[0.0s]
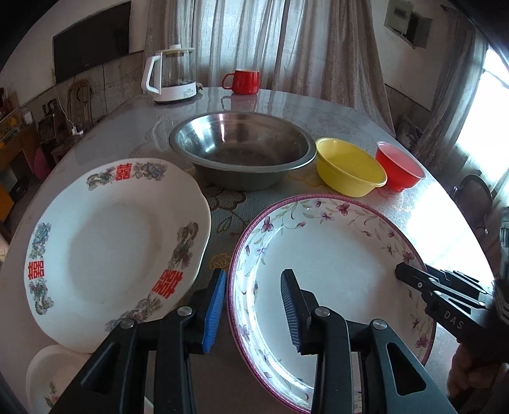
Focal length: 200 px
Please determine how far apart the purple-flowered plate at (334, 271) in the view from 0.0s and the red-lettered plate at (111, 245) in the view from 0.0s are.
0.210 m.
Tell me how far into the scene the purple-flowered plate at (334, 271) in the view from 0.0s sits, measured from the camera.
0.164 m.
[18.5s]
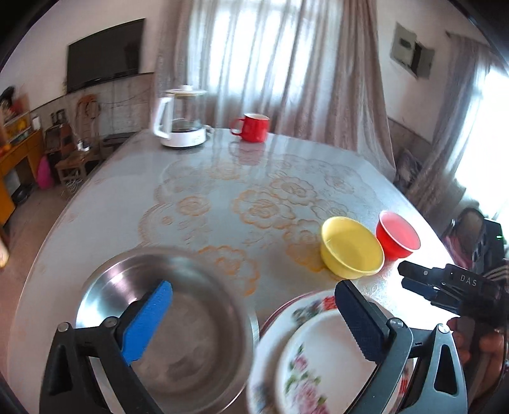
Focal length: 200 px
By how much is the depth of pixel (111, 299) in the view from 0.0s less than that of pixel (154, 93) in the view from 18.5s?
1.143 m.
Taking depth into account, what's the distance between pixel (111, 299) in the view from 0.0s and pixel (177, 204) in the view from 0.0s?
0.101 m.
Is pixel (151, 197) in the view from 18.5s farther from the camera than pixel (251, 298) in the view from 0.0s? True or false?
True.
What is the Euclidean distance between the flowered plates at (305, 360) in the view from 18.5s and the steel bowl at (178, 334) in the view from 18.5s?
0.132 m.
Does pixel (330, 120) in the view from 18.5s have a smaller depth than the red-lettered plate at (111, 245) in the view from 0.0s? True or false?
False.
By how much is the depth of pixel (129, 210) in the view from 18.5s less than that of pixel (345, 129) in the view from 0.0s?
0.157 m.
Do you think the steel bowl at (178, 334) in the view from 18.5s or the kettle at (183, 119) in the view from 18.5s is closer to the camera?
The steel bowl.
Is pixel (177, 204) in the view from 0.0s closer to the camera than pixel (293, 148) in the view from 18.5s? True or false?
True.
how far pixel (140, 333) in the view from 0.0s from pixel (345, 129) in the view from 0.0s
0.569 m.
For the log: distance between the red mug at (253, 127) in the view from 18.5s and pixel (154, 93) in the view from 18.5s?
1.365 m.
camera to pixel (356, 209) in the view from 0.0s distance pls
0.192 m.
